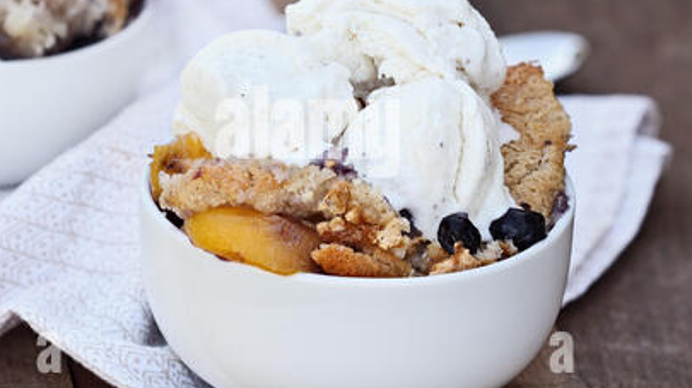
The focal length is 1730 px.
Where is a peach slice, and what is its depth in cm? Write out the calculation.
Location: (255, 238)
Endpoints: (185, 223), (311, 252)
Size in pixels = √((311 - 185)² + (252 - 223)²) = 129 px
Actual size ≈ 3.3 cm
Distance = focal length · actual size / size in pixels = 1730 · 3.3 / 129 = 44.3 cm
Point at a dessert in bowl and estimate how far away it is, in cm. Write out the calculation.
Location: (361, 199)
Endpoints: (159, 325), (549, 82)
Size in pixels = √((549 - 159)² + (325 - 82)²) = 460 px
Actual size ≈ 12.0 cm
Distance = focal length · actual size / size in pixels = 1730 · 12.0 / 460 = 45.1 cm
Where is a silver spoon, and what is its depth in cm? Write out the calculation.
Location: (547, 52)
Endpoints: (501, 45), (586, 55)
Size in pixels = √((586 - 501)² + (55 - 45)²) = 86 px
Actual size ≈ 3.6 cm
Distance = focal length · actual size / size in pixels = 1730 · 3.6 / 86 = 72.4 cm
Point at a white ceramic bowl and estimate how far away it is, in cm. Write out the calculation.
Location: (351, 318)
Endpoints: (152, 308), (552, 322)
Size in pixels = √((552 - 152)² + (322 - 308)²) = 400 px
Actual size ≈ 10.3 cm
Distance = focal length · actual size / size in pixels = 1730 · 10.3 / 400 = 44.5 cm
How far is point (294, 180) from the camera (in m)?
0.446
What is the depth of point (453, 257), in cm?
44.1
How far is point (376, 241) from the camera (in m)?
0.442
